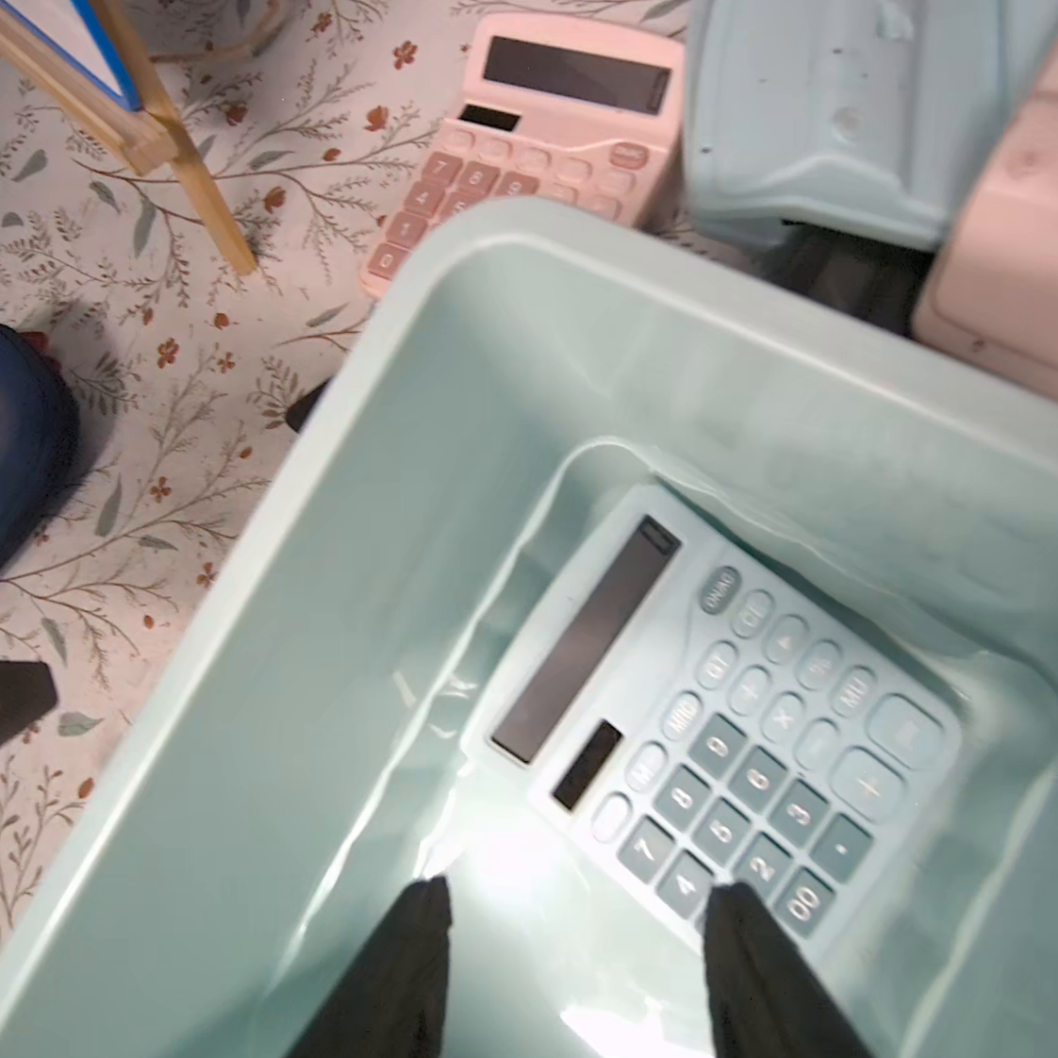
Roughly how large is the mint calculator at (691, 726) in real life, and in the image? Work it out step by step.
True size ≈ 14.9 cm
Endpoints: (534, 607), (883, 872)
Size in pixels = √((883 − 534)² + (872 − 607)²) = 438 px
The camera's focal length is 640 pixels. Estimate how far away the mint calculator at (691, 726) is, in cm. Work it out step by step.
Depth = focal length × true size ÷ size in pixels = 640 × 14.9 ÷ 438 = 21.8 cm
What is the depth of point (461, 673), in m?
0.245
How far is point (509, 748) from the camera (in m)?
0.238
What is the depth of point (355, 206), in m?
0.359
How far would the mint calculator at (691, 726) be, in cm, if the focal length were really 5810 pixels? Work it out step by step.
Depth = focal length × true size ÷ size in pixels = 5810 × 14.9 ÷ 438 = 197.6 cm
